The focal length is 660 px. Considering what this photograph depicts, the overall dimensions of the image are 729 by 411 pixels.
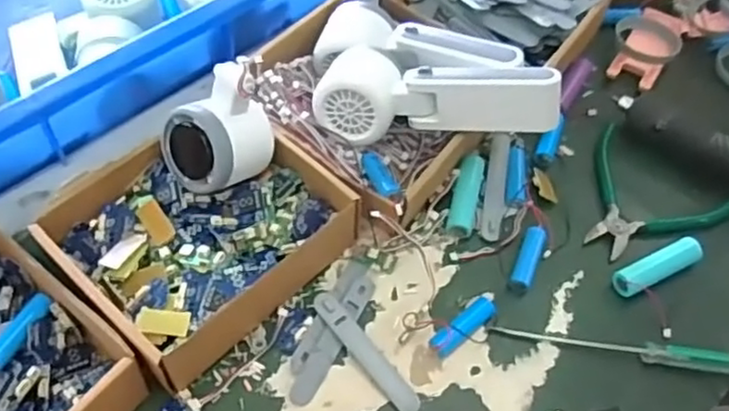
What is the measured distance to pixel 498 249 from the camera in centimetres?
47.5

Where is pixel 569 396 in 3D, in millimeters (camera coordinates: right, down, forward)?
(129, 120, 417)

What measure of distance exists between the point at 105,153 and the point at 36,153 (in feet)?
0.165

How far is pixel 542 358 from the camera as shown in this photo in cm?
43.2

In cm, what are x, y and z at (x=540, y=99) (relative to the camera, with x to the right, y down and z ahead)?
(11.9, -7.1, 44.6)

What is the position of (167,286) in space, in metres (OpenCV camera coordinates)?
(-0.122, 0.050, 0.411)

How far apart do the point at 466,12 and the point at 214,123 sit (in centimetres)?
27.1

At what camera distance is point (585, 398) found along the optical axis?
16.42 inches

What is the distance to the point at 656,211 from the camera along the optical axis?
537mm

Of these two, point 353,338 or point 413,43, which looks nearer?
point 353,338

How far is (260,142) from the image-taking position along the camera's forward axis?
0.440 meters

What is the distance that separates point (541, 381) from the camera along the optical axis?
0.422 m

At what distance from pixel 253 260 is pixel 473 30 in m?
0.288

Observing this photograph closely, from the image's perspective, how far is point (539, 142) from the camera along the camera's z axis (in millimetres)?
530

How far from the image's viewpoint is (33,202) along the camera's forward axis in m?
0.472

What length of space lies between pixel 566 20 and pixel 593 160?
0.397ft

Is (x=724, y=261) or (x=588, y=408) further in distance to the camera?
(x=724, y=261)

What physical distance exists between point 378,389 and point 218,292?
11.6cm

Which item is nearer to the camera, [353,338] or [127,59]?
[353,338]

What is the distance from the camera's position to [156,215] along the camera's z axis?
0.434m

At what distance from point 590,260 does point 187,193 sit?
28.8 centimetres
